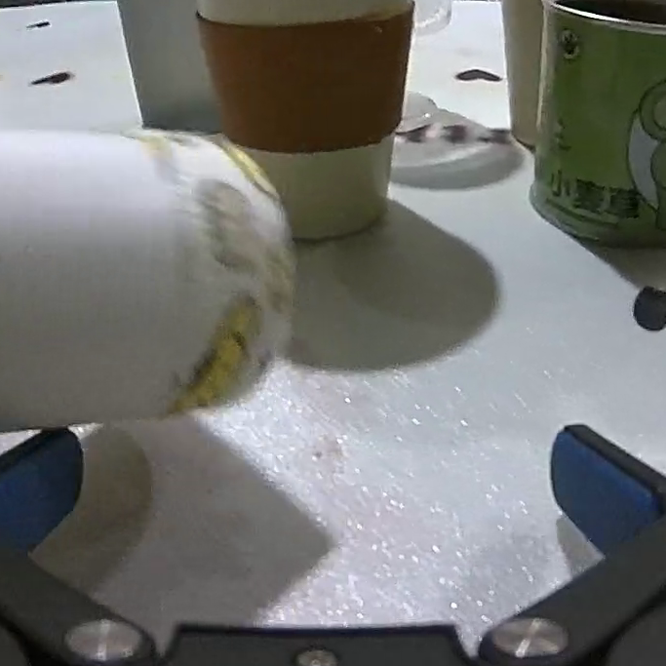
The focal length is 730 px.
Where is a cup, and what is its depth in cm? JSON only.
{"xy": [304, 17], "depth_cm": 21.5}
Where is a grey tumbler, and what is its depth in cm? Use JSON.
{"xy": [158, 8], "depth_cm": 33.0}
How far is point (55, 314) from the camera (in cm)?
11.2
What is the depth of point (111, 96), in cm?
43.6
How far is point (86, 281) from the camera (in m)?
0.12
